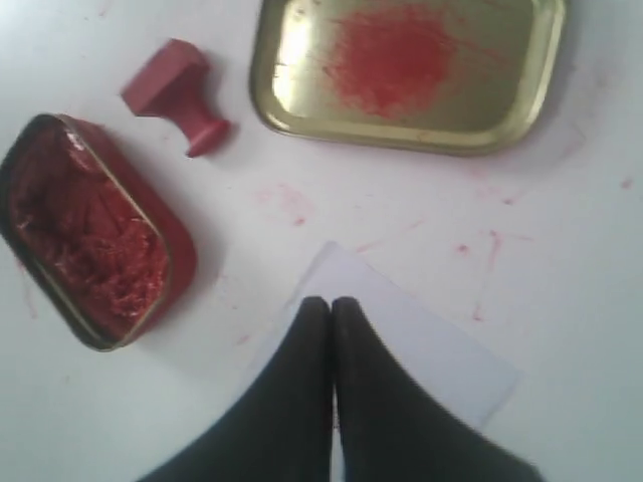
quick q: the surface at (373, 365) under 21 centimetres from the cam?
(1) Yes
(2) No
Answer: 1
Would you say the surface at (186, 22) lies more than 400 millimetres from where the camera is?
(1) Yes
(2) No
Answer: 2
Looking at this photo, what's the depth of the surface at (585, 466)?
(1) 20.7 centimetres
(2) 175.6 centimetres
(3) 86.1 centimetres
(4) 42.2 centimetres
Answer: 1
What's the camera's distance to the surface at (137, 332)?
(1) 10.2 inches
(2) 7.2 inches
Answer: 1
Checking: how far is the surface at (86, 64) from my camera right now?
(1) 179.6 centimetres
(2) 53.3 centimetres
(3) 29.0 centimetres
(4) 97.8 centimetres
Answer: 3
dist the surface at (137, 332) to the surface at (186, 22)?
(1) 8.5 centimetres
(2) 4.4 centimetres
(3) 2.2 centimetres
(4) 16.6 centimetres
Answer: 4
